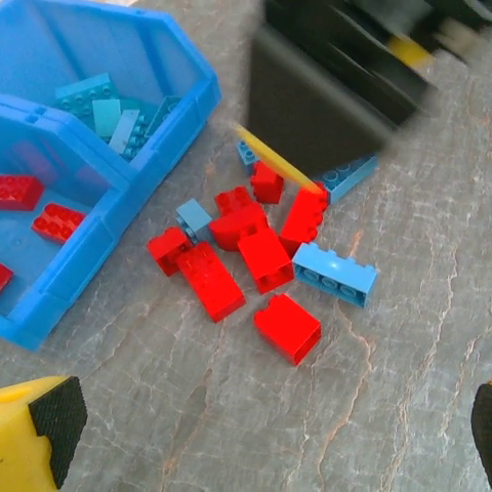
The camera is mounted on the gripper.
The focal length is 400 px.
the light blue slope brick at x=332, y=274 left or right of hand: Right
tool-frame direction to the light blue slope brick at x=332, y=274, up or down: Down
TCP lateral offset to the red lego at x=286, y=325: 0.5 cm right
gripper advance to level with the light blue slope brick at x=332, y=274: 20.0 cm
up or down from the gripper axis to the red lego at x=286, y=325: Down
